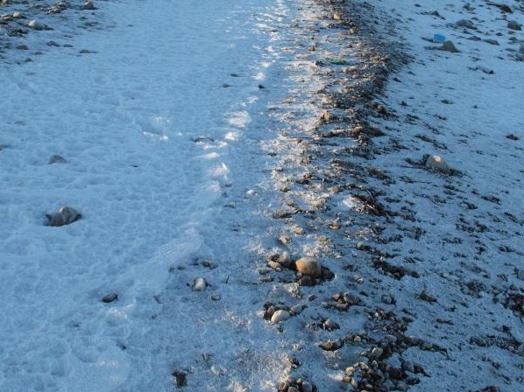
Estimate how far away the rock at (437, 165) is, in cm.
549.6
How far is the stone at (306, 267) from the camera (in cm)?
368.2
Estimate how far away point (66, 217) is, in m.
4.133
